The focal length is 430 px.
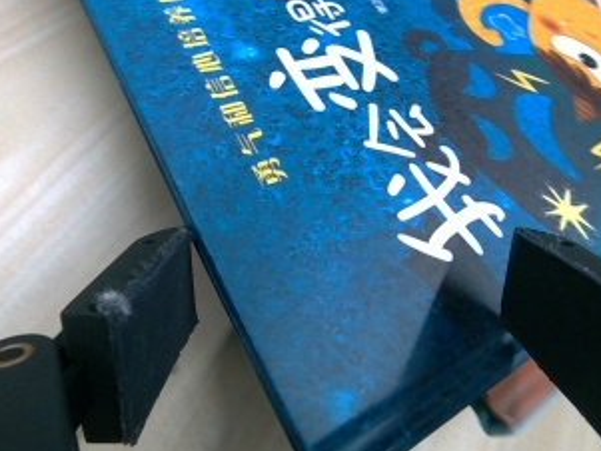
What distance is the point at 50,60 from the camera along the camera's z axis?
15.4cm

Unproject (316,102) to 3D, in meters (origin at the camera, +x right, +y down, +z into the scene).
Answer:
(0.005, -0.035, 0.123)

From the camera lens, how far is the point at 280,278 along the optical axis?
92 mm

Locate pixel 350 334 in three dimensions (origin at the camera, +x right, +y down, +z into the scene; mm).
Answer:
(10, 22, 88)

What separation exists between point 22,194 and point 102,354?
9.2 centimetres

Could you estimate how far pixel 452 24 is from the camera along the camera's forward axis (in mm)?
166

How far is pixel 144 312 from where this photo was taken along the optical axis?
70 millimetres

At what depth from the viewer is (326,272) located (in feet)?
0.31

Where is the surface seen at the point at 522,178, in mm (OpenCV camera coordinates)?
(65, -14, 126)

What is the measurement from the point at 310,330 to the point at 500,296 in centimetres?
4.6

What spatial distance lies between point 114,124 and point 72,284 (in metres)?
0.06

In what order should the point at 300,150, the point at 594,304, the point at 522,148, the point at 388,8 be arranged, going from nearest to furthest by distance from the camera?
1. the point at 594,304
2. the point at 300,150
3. the point at 522,148
4. the point at 388,8

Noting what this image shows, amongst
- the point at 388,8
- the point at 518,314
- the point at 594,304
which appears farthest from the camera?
the point at 388,8

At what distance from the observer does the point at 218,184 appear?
0.328ft

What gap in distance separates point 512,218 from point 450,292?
0.109 ft

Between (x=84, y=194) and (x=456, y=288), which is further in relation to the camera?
(x=84, y=194)

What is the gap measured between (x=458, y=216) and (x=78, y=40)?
0.15 metres

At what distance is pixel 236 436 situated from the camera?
4.70 inches

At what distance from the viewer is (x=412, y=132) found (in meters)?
0.13

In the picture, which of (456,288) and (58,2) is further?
(58,2)

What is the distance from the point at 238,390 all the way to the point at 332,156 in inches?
2.80

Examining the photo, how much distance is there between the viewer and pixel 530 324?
0.08m

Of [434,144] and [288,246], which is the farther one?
[434,144]
